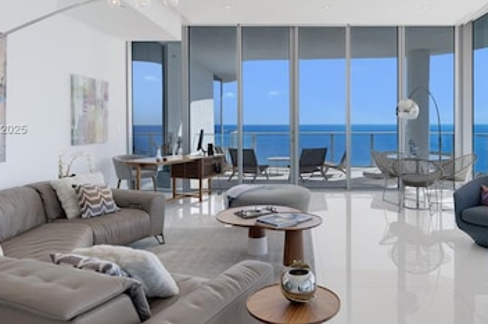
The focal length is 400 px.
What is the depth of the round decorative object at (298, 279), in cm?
175.3
